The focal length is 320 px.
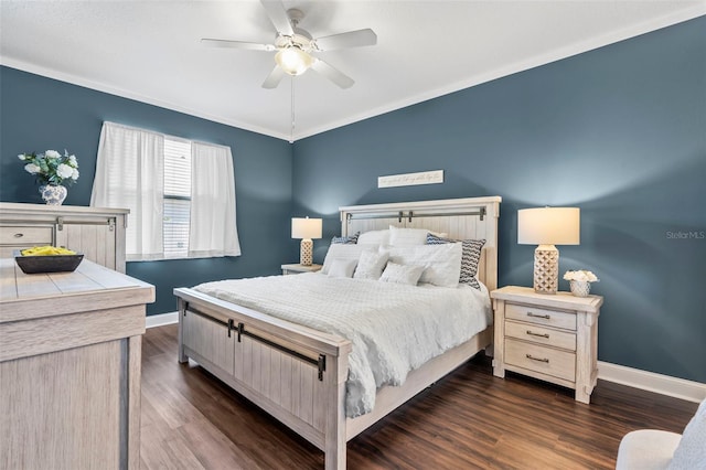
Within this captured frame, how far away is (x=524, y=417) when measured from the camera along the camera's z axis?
2.09m

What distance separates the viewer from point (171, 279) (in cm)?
409

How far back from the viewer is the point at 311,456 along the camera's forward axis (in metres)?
1.72

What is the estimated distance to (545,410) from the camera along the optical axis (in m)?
2.17

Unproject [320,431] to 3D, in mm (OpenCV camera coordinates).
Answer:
(-165, 1001, 1634)

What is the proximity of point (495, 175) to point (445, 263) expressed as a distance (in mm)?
1129

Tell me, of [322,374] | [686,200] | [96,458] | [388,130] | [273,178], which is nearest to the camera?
[96,458]

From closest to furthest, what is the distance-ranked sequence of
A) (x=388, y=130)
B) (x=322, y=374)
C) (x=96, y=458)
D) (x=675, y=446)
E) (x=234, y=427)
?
1. (x=96, y=458)
2. (x=675, y=446)
3. (x=322, y=374)
4. (x=234, y=427)
5. (x=388, y=130)

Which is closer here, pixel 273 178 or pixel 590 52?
pixel 590 52

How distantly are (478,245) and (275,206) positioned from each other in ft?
11.0

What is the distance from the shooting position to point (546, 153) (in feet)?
9.64

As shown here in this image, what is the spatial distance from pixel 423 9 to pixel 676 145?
2120 millimetres

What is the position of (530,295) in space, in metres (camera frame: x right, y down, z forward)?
(1.39, 0.47, 2.52)

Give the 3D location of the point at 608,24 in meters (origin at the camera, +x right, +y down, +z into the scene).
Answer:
(1.99, -1.64, 2.50)

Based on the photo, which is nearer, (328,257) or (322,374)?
(322,374)

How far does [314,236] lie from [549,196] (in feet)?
9.34

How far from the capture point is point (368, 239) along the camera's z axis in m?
3.71

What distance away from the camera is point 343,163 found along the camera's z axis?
4.70m

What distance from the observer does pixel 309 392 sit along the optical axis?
5.51ft

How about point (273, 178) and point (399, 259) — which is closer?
point (399, 259)

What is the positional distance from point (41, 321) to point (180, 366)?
251 centimetres

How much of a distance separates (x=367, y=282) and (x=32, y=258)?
87.6 inches

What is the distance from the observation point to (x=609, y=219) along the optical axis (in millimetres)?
2627
